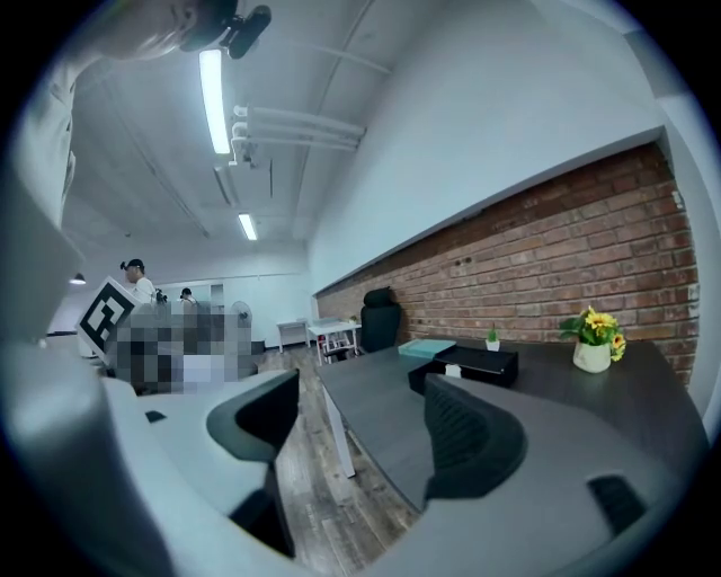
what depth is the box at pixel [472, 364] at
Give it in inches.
~16.8 inches
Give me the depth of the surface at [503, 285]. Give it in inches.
~27.1 inches
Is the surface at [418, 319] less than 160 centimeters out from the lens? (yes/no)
Yes
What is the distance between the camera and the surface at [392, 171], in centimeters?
~115.0 centimeters
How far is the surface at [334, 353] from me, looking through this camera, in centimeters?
~146.7 centimeters
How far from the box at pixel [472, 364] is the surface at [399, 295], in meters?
~1.020 meters
